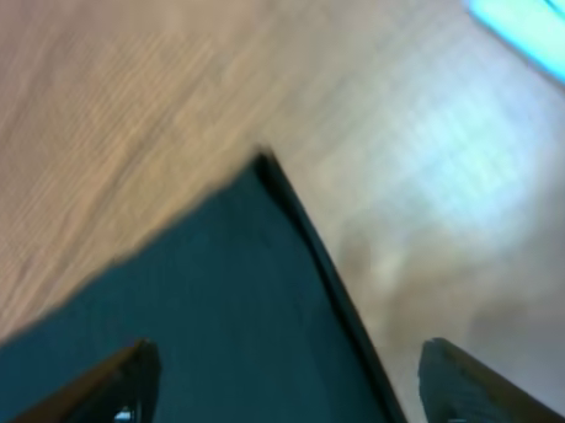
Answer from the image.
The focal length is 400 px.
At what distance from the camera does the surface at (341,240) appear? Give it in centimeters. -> 16.1 centimeters
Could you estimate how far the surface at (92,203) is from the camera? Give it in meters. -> 0.249 meters
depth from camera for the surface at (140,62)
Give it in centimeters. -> 21.7 centimeters
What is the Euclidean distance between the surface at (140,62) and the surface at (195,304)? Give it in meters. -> 0.133 meters
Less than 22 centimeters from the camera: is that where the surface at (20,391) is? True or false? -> False
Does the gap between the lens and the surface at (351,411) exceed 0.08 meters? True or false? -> True
